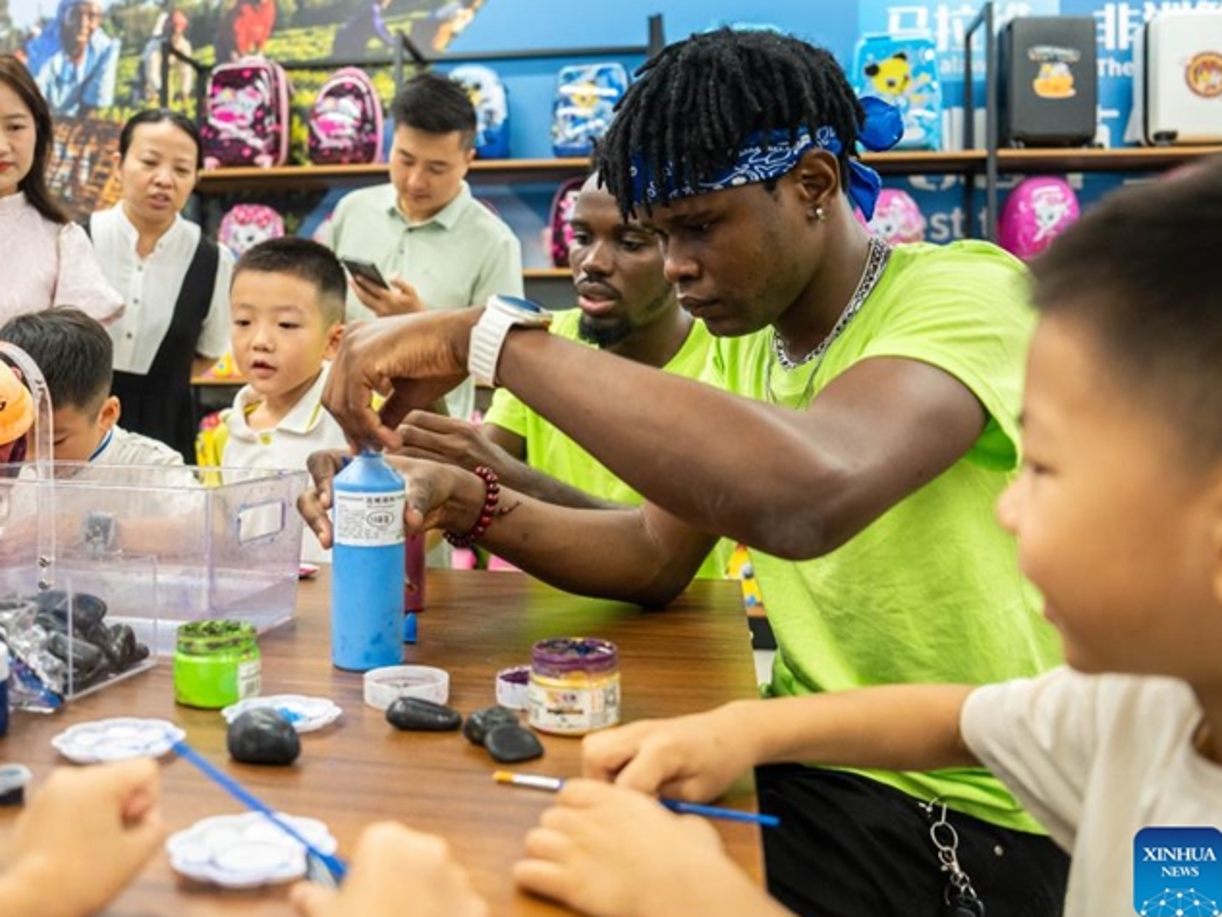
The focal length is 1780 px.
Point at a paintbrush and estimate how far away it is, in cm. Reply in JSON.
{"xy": [666, 802], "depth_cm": 114.6}
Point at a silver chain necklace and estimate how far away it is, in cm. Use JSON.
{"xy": [840, 323], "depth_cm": 162.7}
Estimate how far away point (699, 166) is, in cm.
157.2
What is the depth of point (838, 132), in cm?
162.9
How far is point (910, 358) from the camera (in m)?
1.444
